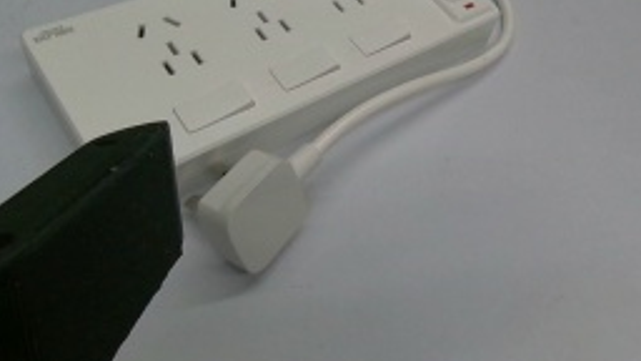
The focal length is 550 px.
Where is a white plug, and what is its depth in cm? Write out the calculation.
Position in the image: (251, 211)
Endpoints: (218, 248), (295, 172)
Size in the image = sqrt((295 - 218)**2 + (248 - 172)**2) = 108 px
Real size ~ 3.8 cm
Distance = focal length * real size / size in the image = 550 * 3.8 / 108 = 19.4 cm
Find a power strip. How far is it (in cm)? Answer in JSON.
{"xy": [244, 56], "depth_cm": 23.7}
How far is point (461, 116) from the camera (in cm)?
28.0
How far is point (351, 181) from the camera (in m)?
0.243
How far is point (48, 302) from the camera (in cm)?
6.2
